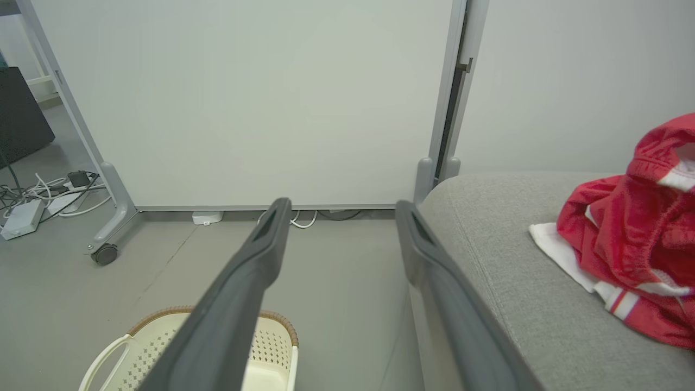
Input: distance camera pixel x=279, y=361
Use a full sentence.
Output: The depth of pixel x=279, y=361 is 19.4in.
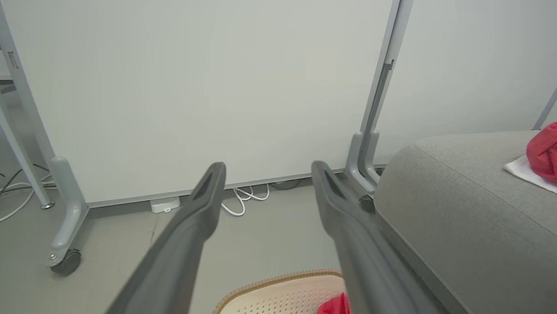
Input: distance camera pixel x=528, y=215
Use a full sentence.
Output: The depth of pixel x=528, y=215 is 14.2in.
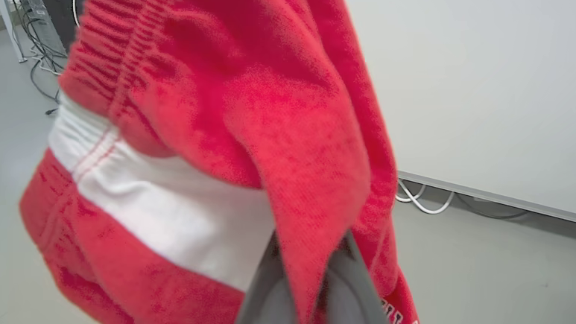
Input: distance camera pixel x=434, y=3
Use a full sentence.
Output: The depth of pixel x=434, y=3 is 22.2in.
